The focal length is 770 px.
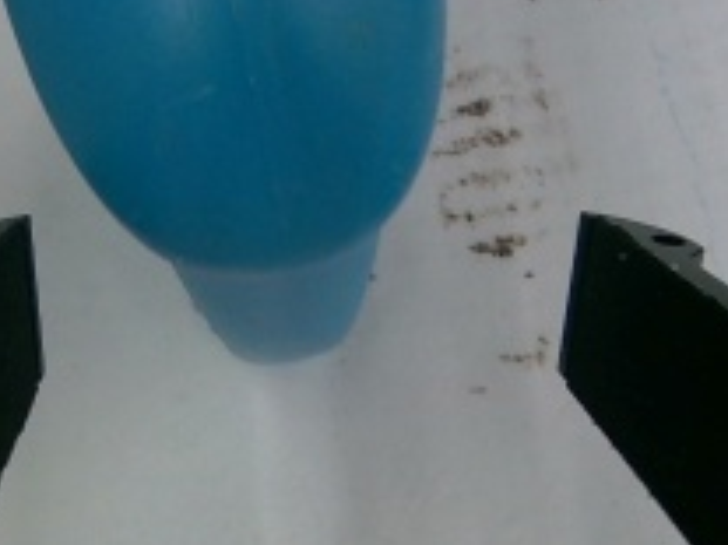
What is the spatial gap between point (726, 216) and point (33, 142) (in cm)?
21.4

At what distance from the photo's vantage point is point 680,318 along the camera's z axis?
89 millimetres

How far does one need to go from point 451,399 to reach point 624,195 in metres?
0.08

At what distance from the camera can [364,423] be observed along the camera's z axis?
0.734 feet

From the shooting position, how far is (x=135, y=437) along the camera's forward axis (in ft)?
0.71

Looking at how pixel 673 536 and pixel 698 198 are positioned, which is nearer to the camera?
pixel 673 536

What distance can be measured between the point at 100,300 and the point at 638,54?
0.18 m

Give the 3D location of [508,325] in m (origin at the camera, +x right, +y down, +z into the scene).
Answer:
(0.040, 0.015, 0.233)

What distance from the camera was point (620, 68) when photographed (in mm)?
254

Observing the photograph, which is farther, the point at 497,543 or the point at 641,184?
the point at 641,184

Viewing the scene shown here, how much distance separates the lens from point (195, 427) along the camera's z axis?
0.22 metres

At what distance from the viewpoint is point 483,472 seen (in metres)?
0.22

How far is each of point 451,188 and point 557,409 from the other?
70 mm

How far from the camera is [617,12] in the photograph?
258 millimetres

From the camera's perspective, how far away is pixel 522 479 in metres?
0.22

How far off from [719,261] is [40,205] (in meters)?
0.20

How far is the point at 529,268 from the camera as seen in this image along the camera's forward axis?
23.7cm

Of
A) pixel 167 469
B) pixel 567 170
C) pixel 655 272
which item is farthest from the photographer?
pixel 567 170

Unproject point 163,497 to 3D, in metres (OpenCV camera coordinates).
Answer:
(-0.057, 0.064, 0.215)

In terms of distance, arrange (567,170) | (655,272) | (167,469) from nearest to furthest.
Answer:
(655,272) < (167,469) < (567,170)

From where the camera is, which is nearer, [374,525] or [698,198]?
[374,525]

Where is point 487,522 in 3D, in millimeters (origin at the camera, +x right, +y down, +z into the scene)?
(32, 67, 221)

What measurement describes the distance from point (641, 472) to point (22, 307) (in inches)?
3.13
